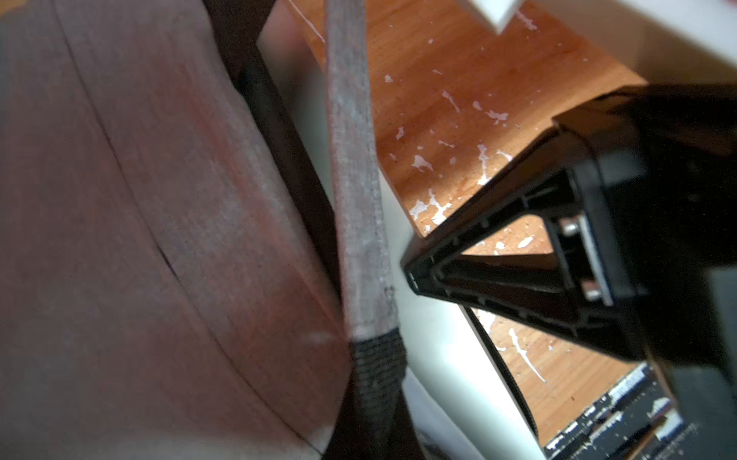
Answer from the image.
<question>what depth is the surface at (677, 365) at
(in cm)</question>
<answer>approximately 6.6 cm</answer>
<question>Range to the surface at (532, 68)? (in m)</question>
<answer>approximately 0.233 m</answer>
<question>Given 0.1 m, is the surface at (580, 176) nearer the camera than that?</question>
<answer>yep</answer>
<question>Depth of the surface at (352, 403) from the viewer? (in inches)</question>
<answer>approximately 2.8 in</answer>
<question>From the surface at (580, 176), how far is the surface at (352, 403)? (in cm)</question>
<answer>approximately 8.4 cm</answer>
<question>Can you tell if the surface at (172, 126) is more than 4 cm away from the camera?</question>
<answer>yep</answer>
